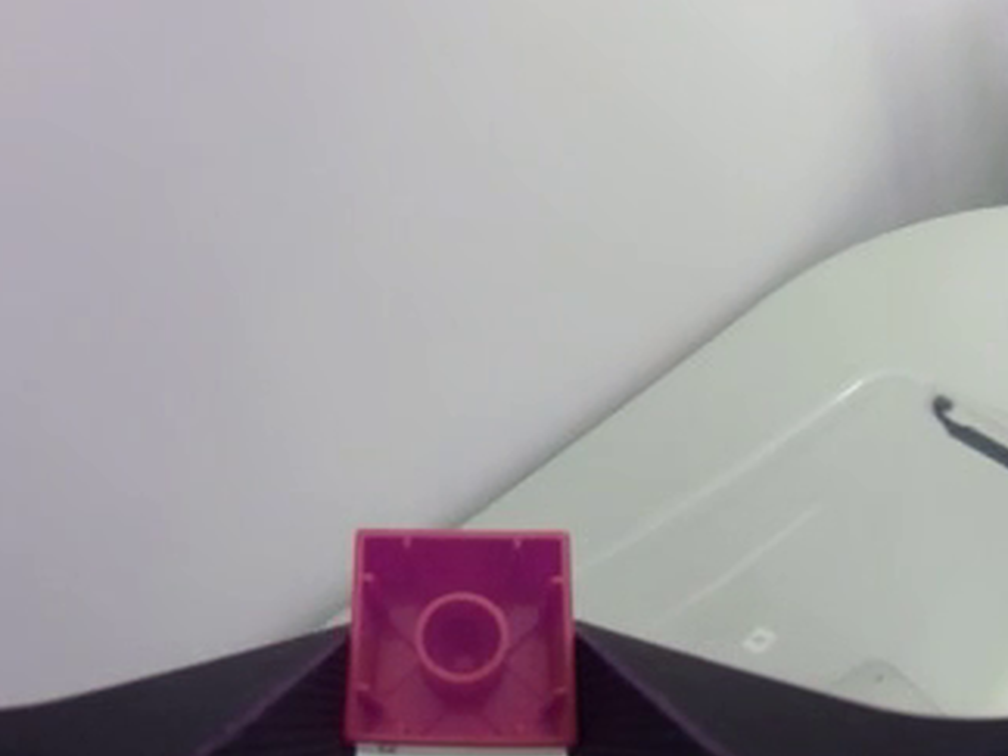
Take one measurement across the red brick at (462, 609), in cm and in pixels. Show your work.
Physical size ≈ 3.1 cm
Opposite edges: (459, 744), (464, 532)
Apparent size = √((464 − 459)² + (744 − 532)²) = 212 px
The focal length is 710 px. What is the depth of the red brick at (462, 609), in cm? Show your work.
Depth = focal length × physical size ÷ apparent size = 710 × 3.1 ÷ 212 = 10.4 cm
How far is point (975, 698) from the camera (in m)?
0.293
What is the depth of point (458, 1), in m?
0.429
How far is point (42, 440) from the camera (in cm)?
40.1
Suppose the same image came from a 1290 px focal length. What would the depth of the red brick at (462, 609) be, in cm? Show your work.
Depth = focal length × physical size ÷ apparent size = 1290 × 3.1 ÷ 212 = 18.9 cm
